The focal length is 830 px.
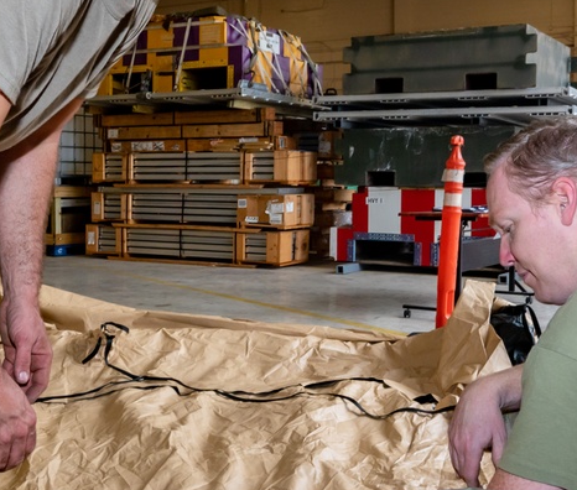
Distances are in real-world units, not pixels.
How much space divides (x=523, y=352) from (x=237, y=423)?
1.16 meters

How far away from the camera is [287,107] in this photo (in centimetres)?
997

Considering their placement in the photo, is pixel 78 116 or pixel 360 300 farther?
pixel 78 116

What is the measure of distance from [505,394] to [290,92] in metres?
8.72

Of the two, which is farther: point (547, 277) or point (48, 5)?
point (547, 277)

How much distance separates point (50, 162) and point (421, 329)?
3.97 metres

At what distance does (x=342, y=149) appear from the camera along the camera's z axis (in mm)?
8653

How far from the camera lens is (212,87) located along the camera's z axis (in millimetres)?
9585

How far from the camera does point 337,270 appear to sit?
8782mm

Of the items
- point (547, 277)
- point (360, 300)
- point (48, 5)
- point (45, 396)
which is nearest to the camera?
point (48, 5)

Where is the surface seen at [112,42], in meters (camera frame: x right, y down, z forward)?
(-0.33, -0.38, 1.58)

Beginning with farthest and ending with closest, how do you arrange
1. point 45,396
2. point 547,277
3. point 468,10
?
point 468,10 > point 45,396 > point 547,277

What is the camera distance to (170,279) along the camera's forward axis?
27.1 feet

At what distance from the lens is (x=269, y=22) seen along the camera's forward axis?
18476mm

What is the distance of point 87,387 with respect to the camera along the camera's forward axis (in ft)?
11.3

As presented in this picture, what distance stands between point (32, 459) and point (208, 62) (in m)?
7.18

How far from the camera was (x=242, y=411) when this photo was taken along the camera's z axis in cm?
316

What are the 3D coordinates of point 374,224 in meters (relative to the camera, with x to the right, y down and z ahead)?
(0.86, -0.20, 8.33)

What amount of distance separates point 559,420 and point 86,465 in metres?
2.01

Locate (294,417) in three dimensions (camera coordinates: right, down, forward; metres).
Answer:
(0.02, 0.63, 3.03)

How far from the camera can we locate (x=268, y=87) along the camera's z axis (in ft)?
31.3

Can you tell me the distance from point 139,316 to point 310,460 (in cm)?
178

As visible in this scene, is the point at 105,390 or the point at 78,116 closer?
the point at 105,390
